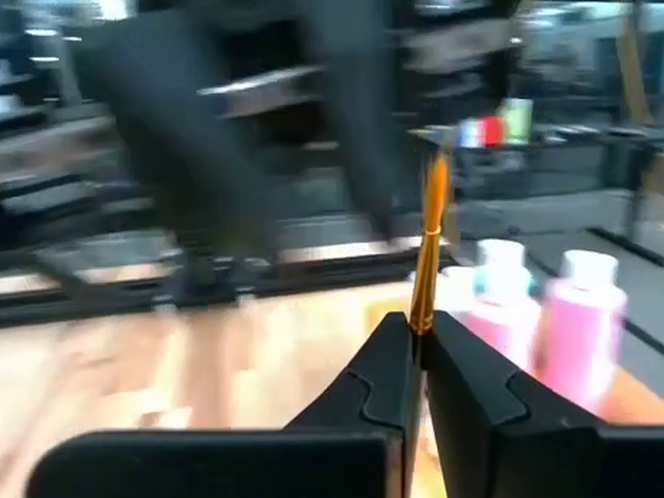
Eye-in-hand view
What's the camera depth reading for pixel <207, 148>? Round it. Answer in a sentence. Pixel <207, 148> sits about 11 centimeters away.
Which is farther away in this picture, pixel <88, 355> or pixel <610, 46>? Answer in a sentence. Pixel <610, 46> sits farther back.
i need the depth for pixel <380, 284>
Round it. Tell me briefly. 70 centimeters or so.
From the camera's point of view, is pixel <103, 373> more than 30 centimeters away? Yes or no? Yes.
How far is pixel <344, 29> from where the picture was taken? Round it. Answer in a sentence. It's 11 centimeters away.
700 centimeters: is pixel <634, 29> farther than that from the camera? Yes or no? No.
